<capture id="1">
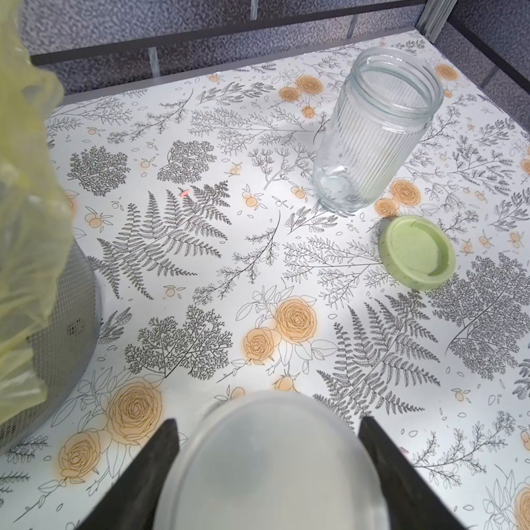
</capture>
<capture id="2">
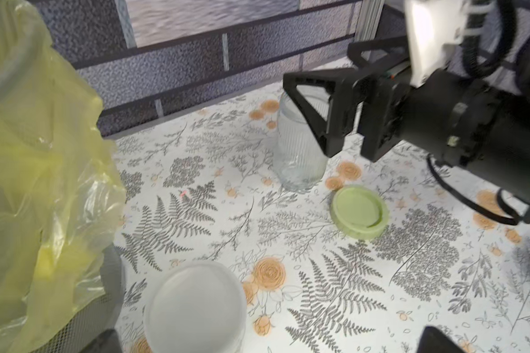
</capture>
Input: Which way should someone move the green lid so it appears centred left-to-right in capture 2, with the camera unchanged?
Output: left
